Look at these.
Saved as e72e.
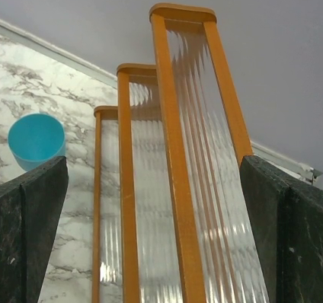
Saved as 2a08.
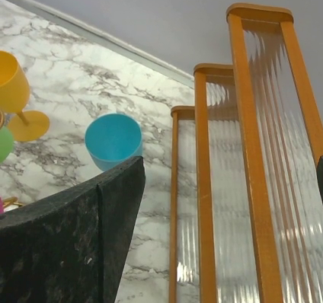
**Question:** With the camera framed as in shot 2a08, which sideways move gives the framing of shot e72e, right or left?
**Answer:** right

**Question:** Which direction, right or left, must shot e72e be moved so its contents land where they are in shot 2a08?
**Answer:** right

